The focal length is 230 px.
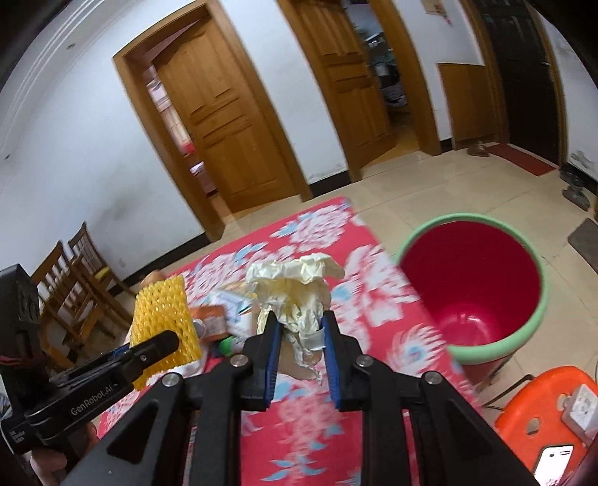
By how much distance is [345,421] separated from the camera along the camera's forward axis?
160 mm

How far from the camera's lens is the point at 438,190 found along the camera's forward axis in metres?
1.295

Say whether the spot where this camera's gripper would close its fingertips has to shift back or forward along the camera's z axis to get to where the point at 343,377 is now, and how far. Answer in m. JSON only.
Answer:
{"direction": "back", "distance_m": 0.056}

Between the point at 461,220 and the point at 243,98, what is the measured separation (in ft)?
6.122

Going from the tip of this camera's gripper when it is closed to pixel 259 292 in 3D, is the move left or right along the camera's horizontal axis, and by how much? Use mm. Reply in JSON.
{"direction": "left", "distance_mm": 22}

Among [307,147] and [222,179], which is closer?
[307,147]

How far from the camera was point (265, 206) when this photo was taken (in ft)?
6.827

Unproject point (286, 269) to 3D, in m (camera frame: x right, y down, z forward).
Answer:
(-0.007, 0.005, 0.114)

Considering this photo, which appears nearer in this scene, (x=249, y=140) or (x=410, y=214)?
(x=410, y=214)

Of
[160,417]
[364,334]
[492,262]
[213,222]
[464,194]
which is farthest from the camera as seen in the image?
[213,222]

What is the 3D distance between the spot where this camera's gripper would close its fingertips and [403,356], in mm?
124

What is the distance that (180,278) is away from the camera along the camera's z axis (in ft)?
0.601

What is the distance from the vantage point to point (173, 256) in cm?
199.7

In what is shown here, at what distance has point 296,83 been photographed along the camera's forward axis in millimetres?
1294

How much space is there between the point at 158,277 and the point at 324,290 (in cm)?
45.1

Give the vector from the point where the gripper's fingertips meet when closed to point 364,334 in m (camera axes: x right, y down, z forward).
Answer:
(0.065, 0.040, 0.093)

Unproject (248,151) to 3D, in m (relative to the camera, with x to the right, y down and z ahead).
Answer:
(-0.456, -0.954, 1.825)

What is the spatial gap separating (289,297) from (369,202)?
152.0cm

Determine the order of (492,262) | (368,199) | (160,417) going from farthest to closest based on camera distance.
(368,199)
(492,262)
(160,417)

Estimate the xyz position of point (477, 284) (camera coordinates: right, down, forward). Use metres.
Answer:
(0.352, 0.049, 0.354)

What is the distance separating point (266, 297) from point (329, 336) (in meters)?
0.038

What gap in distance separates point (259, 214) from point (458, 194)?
1623mm

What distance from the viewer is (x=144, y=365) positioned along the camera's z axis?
12.1 centimetres

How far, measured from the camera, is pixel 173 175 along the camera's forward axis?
5.095 feet

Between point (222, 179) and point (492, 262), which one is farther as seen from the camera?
point (222, 179)

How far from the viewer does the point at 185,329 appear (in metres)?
0.164

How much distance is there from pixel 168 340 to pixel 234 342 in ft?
0.387
